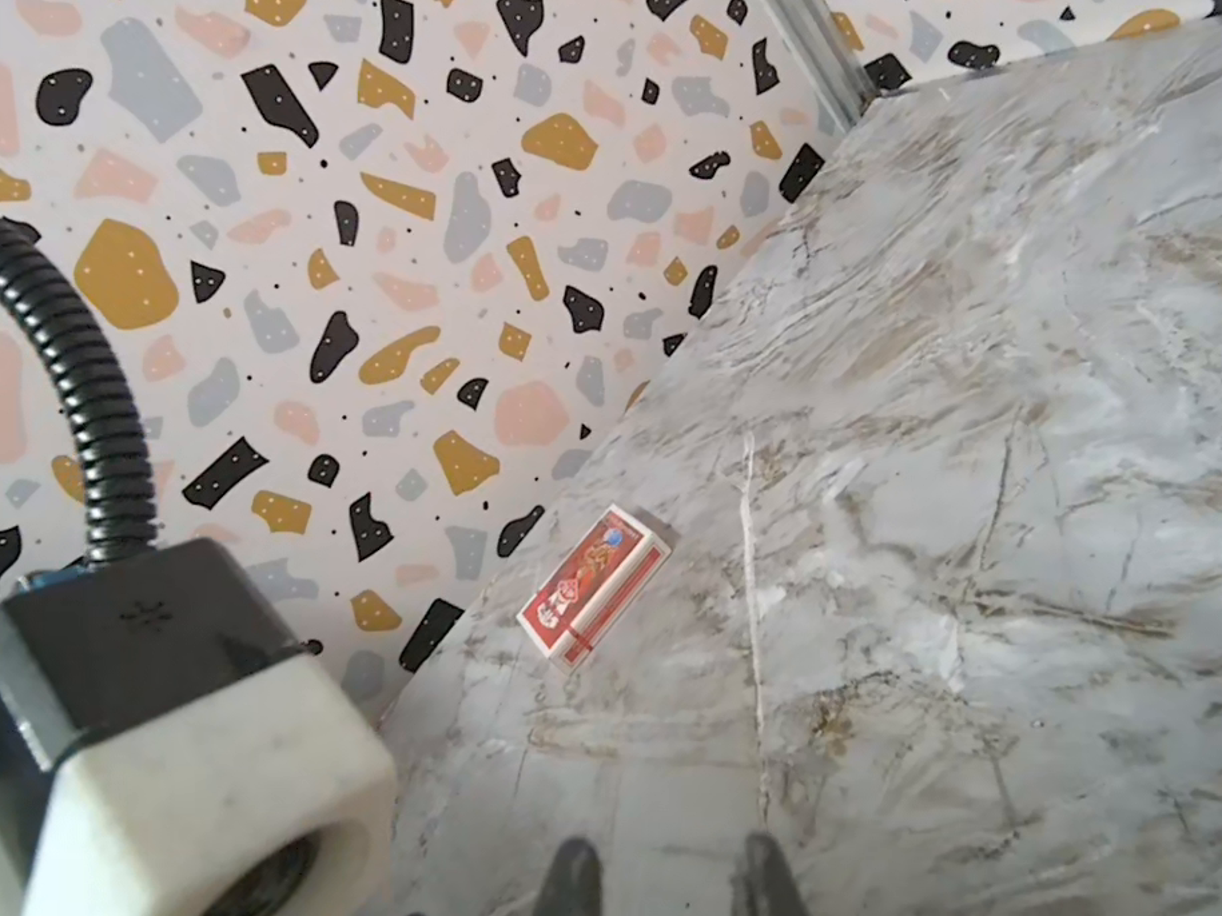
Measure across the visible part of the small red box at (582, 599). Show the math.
Real span ≈ 9.0 cm
Opposite edges: (539, 649), (647, 526)
Span in the image = √((647 - 539)² + (649 - 526)²) = 164 px
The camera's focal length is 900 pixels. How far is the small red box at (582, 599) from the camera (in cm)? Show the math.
Distance from the camera = focal length × real span / span in the image = 900 × 9.0 / 164 = 49.4 cm
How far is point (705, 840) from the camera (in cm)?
37.5
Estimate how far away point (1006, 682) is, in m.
0.339
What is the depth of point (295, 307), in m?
0.640
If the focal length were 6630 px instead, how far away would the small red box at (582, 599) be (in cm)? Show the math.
Distance from the camera = focal length × real span / span in the image = 6630 × 9.0 / 164 = 363.8 cm
